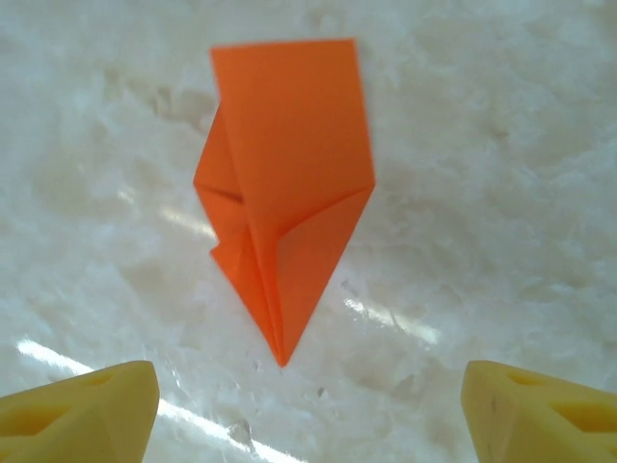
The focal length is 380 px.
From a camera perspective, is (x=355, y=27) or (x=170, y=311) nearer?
(x=170, y=311)

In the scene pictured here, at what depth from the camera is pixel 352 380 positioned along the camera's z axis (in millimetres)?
249

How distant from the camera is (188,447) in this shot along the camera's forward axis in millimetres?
237

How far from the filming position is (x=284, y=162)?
0.810ft

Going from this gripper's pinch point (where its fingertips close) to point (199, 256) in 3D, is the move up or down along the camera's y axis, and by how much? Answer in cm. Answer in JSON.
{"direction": "up", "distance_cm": 2.2}

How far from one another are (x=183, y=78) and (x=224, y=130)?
0.044m

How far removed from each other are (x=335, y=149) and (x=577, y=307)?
0.670 feet

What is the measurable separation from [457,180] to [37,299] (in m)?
0.287

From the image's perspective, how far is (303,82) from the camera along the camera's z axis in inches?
10.00

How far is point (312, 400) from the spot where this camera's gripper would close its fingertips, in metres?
0.169

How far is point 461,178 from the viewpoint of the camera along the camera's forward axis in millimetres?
265

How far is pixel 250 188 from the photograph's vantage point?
0.241m

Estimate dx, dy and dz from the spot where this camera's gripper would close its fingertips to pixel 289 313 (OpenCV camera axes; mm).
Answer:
(-13, 14, 147)

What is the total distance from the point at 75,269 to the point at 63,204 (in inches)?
1.67

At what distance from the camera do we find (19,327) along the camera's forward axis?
0.769 ft

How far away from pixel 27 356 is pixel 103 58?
197 mm

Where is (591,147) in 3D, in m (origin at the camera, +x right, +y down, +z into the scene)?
(0.207, -0.065, 0.275)

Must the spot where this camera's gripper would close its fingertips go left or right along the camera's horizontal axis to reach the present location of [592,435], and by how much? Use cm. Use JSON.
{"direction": "right", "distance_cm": 4.4}

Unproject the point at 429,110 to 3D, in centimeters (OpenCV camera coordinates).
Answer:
(8.5, -8.8, 26.6)

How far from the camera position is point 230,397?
241 mm

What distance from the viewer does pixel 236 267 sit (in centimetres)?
24.2

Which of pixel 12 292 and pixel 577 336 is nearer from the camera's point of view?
pixel 12 292

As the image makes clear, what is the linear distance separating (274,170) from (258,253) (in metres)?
0.054

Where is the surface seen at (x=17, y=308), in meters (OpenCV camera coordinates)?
(-0.182, 0.045, 0.235)
